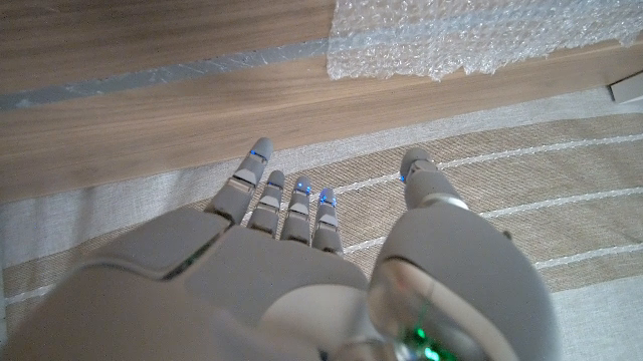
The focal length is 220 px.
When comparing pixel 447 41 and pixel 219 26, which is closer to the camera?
pixel 219 26

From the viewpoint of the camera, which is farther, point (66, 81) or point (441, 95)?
point (441, 95)

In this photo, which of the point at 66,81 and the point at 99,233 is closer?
the point at 66,81

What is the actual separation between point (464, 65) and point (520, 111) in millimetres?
347

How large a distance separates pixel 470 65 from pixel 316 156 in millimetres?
270

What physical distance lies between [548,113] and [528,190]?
17.1 centimetres

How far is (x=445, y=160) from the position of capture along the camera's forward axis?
456mm

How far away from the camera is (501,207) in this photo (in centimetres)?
45.3

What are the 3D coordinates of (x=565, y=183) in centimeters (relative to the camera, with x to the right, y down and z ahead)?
(50.7, -1.1, 47.2)

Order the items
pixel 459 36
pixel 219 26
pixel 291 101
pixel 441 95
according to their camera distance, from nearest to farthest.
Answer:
1. pixel 219 26
2. pixel 459 36
3. pixel 291 101
4. pixel 441 95

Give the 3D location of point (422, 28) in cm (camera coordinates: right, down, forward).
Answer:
(8.1, -12.4, 18.7)

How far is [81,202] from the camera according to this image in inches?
16.10

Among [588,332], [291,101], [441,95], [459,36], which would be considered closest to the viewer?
[459,36]

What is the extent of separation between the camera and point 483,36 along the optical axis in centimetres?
21.4

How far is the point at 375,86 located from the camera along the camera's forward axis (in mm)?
277

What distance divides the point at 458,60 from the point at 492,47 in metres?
0.032

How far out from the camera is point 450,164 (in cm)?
45.6

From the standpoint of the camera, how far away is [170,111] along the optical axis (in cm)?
23.6

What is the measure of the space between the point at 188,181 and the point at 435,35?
43.8cm

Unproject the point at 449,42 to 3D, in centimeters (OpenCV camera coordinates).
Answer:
(11.8, -12.9, 21.3)

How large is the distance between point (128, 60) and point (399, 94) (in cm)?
29.3

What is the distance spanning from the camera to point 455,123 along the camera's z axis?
468mm

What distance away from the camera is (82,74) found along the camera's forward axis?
0.166 meters
